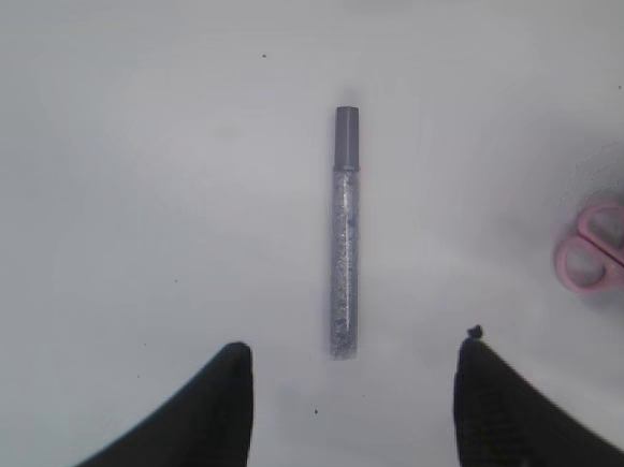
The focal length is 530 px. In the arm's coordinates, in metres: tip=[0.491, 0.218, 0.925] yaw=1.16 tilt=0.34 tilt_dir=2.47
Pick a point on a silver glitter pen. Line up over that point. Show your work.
Silver glitter pen: pixel (345, 231)
Spot straight below the gripper: (322, 295)
Gap right in the picture ≈ 0.011 m
Gap up in the picture ≈ 0.034 m
Picture right, in the arm's axes = (cos(yaw), sin(yaw)) = (cos(1.16), sin(1.16)) = (0.399, 0.917)
Picture up, in the arm's axes = (-sin(yaw), cos(yaw)) = (-0.917, 0.399)
Move = gap right × picture right + gap up × picture up = 0.011 × (0.399, 0.917) + 0.034 × (-0.917, 0.399) = (-0.027, 0.024) m
New position = tip + move = (0.491, 0.218) + (-0.027, 0.024) = (0.464, 0.242) m
Distance to move = √((-0.027)² + 0.024²) = 0.036 m
Lined up already (within 0.02 m)? 0.036 ≥ 0.02, so no
